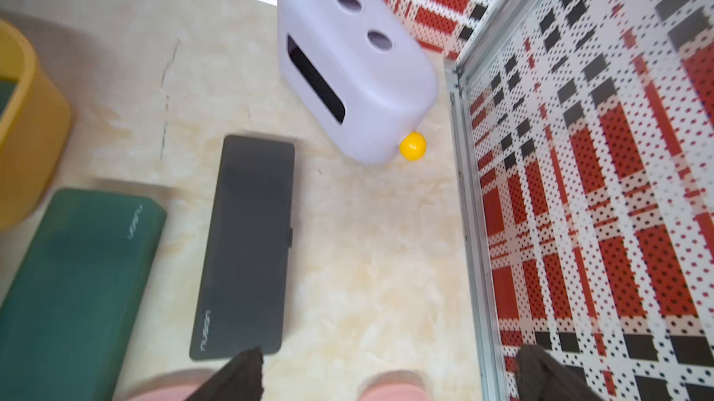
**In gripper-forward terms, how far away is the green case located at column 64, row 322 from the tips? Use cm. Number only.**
8.1

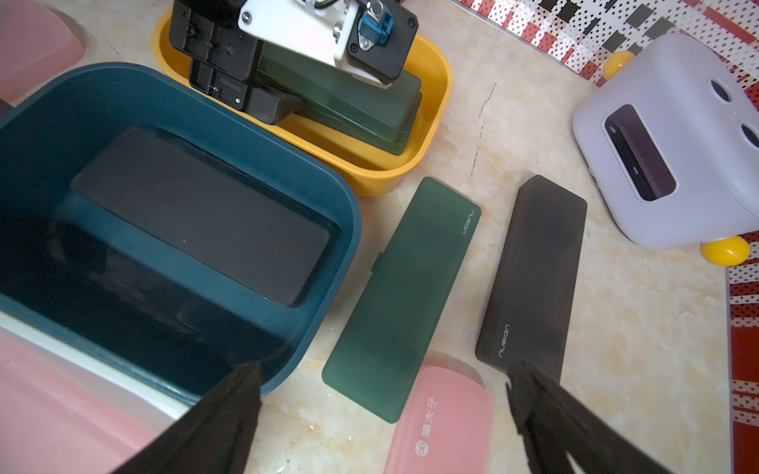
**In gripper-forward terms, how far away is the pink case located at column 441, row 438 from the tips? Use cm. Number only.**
6.1

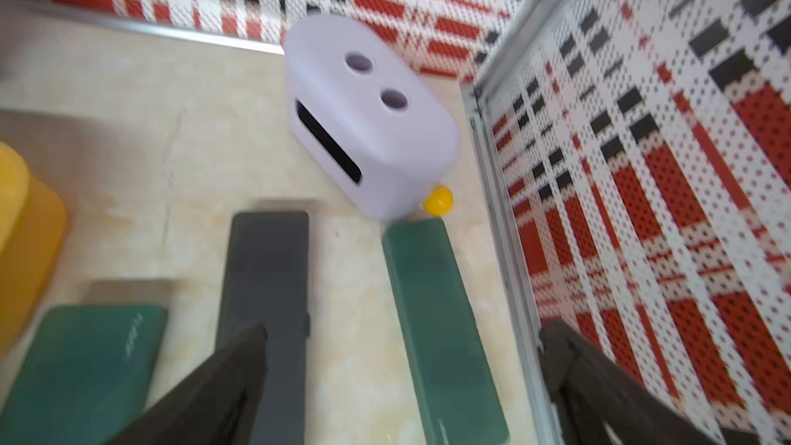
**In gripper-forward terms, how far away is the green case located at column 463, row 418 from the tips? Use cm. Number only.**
8.1

